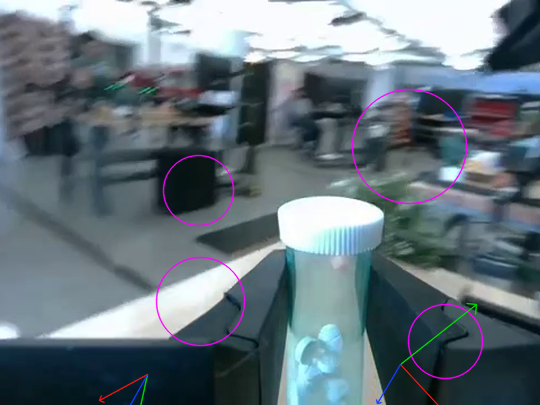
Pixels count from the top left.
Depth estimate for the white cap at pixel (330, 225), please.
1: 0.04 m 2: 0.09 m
2
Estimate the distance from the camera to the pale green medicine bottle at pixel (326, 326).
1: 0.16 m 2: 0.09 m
2
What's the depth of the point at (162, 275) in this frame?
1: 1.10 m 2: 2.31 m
2
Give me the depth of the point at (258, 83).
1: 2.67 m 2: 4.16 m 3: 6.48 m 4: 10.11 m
2
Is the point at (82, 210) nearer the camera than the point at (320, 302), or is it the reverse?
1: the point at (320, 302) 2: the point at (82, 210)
1
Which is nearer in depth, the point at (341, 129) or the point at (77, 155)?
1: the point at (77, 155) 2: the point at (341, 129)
1
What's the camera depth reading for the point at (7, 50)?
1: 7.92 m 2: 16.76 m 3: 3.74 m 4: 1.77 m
3
